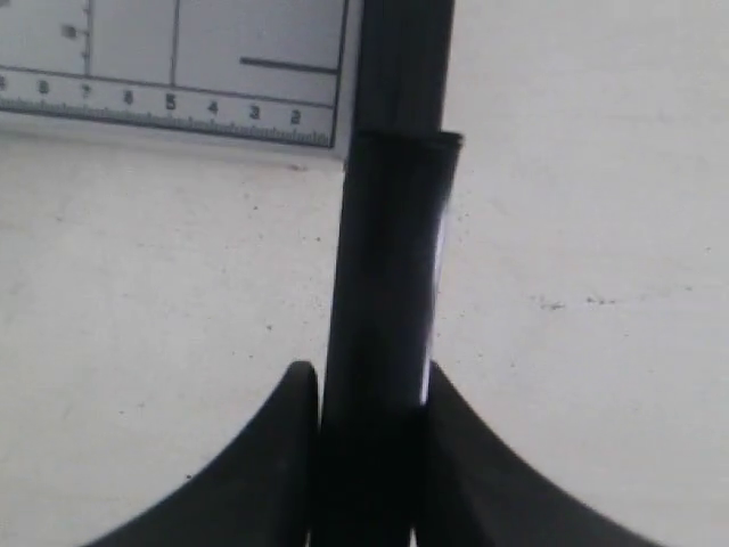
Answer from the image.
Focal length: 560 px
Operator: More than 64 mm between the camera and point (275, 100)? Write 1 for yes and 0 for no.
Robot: 1
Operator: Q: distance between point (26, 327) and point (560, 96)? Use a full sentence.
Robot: The distance from point (26, 327) to point (560, 96) is 18.7 cm.
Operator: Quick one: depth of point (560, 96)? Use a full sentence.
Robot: From the lens, point (560, 96) is about 17.8 cm away.
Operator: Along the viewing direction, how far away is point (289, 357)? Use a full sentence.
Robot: From the lens, point (289, 357) is about 18.6 cm away.
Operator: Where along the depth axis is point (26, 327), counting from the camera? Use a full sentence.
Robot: Seen from the camera, point (26, 327) lies at a depth of 18.4 cm.
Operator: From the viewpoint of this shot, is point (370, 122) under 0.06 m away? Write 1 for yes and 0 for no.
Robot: 0
